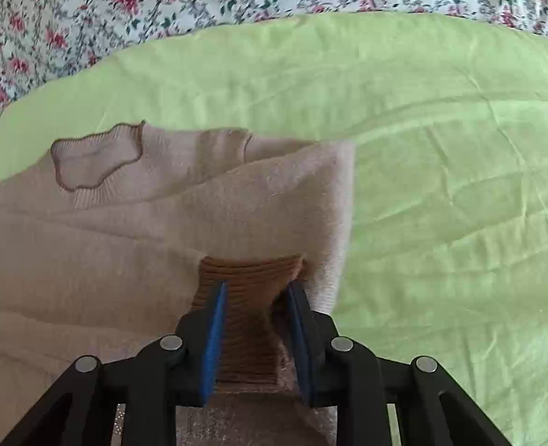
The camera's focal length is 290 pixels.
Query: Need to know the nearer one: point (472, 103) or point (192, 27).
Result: point (472, 103)
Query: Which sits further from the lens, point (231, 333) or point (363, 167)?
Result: point (363, 167)
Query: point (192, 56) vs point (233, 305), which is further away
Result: point (192, 56)
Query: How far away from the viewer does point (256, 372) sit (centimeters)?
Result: 11.2
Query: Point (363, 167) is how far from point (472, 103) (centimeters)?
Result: 15.1
